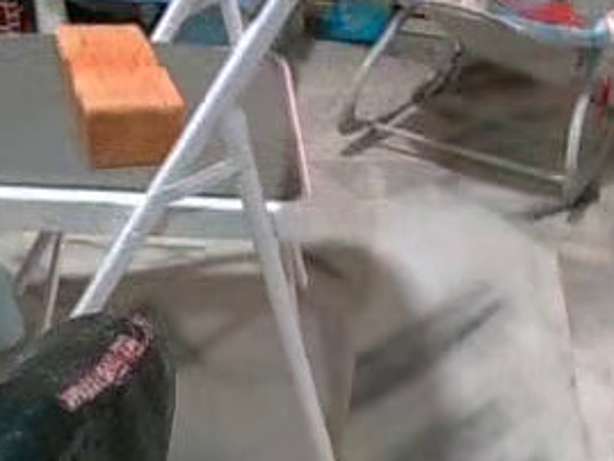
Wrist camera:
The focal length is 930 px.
<question>what is distance of the surface at column 49, row 49 to the camera
Use a full sentence.</question>
<answer>Relative to the camera, the surface at column 49, row 49 sits at a depth of 107.8 centimetres.</answer>
<question>Is the surface at column 158, row 46 nearer to the camera than the surface at column 85, row 345, or the other way round? Use a full sentence.</question>
<answer>Measured from the camera, the closer of the surface at column 85, row 345 and the surface at column 158, row 46 is the surface at column 85, row 345.</answer>
<question>Estimate the distance that separates the surface at column 158, row 46 and the surface at column 85, row 345. Use a full sentence.</question>
<answer>The real-world distance between the surface at column 158, row 46 and the surface at column 85, row 345 is approximately 108.3 centimetres.</answer>
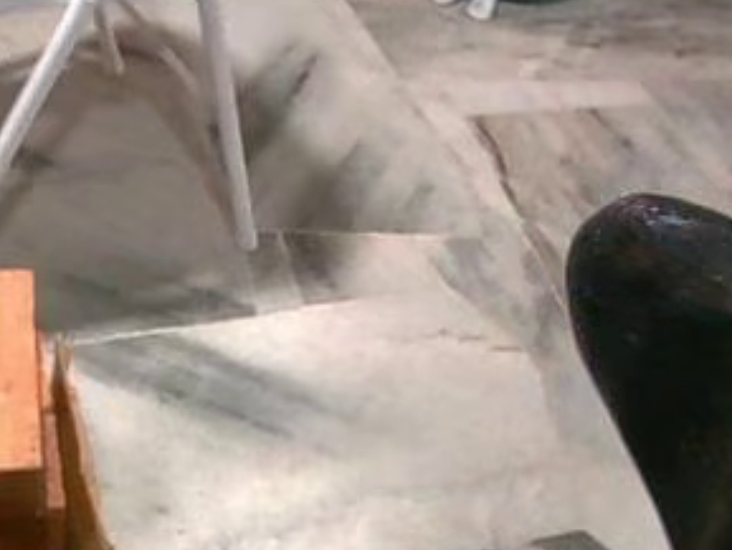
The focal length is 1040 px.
<question>what is distance of the surface at column 381, row 389 to the camera
Use a full sentence.</question>
<answer>Relative to the camera, the surface at column 381, row 389 sits at a depth of 108.3 centimetres.</answer>
<question>Is the surface at column 680, row 259 nearer to the camera than the surface at column 252, row 399, or the other way round? Use a full sentence.</question>
<answer>Measured from the camera, the closer of the surface at column 252, row 399 and the surface at column 680, row 259 is the surface at column 680, row 259.</answer>
<question>Estimate the distance that separates the surface at column 252, row 399 and the surface at column 680, row 259. Use a full sentence.</question>
<answer>The real-world distance between the surface at column 252, row 399 and the surface at column 680, row 259 is approximately 96.5 centimetres.</answer>
